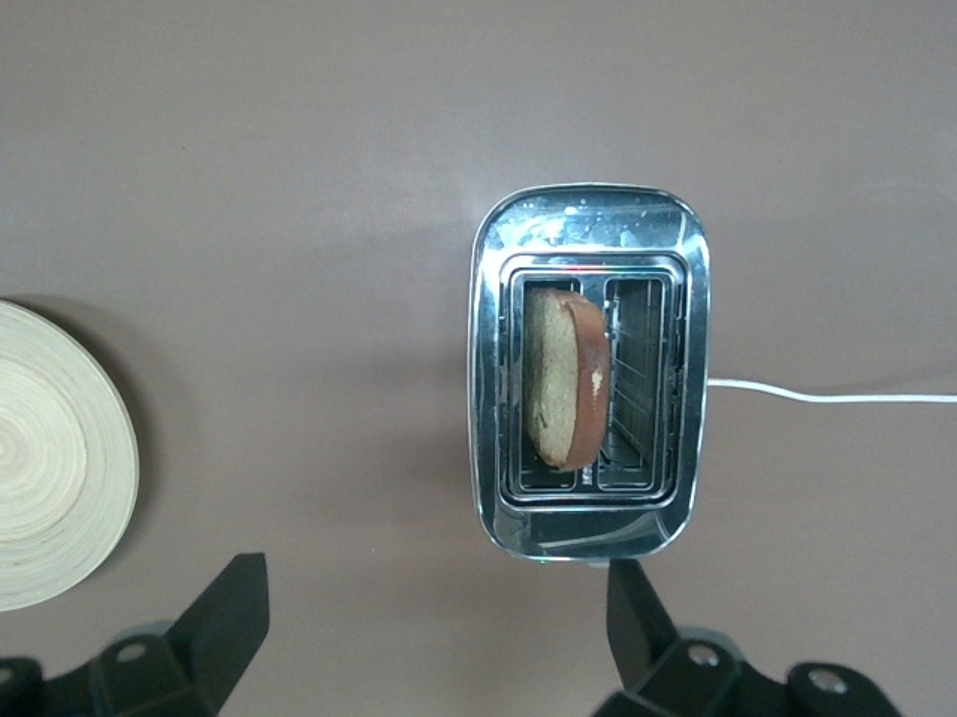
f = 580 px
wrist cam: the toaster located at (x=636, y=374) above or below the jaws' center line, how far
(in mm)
21 millimetres up
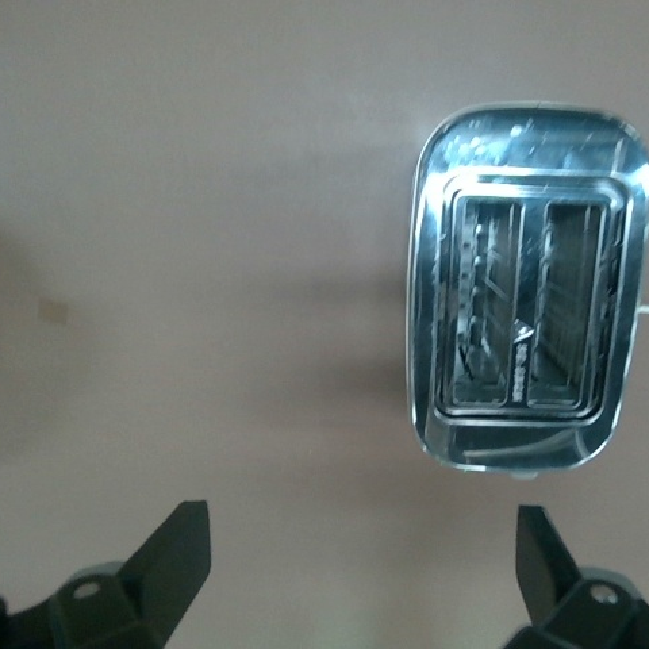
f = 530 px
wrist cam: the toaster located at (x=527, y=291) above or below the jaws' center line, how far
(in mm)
61 millimetres up
